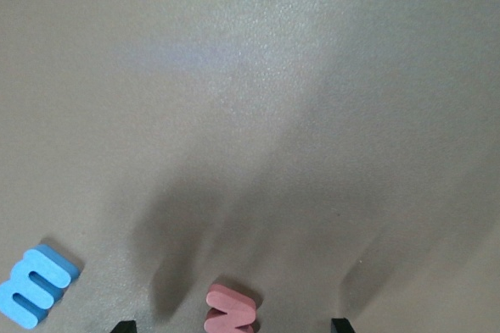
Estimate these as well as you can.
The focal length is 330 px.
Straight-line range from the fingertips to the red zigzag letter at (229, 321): 1 centimeter.
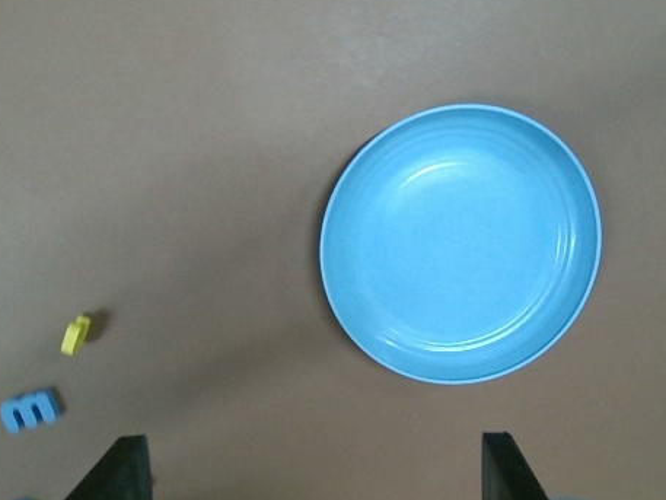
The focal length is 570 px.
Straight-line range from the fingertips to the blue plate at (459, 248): 27 centimeters.
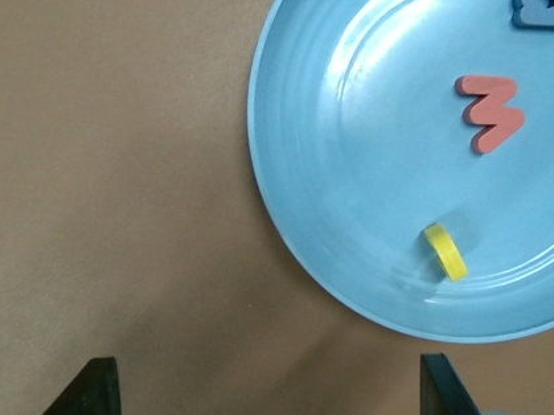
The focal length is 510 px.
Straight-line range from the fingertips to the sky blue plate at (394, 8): 16 centimeters.
